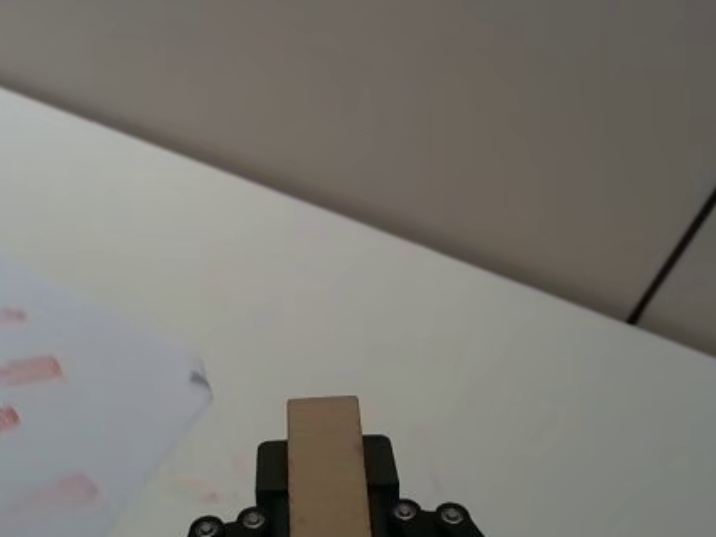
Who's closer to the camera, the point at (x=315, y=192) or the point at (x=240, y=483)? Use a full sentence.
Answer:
Checking the point at (x=315, y=192) against the point at (x=240, y=483), the one with less depth is the point at (x=240, y=483).
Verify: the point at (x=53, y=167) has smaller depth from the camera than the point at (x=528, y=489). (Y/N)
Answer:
N
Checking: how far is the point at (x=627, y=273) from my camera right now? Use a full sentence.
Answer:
From the lens, the point at (x=627, y=273) is about 0.364 meters away.
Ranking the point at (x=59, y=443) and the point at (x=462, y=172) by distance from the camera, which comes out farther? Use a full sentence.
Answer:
From the camera's viewpoint, the farther of the point at (x=59, y=443) and the point at (x=462, y=172) is the point at (x=462, y=172).
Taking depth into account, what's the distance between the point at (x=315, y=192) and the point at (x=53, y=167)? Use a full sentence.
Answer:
The distance separating the point at (x=315, y=192) and the point at (x=53, y=167) is roughly 0.150 meters.
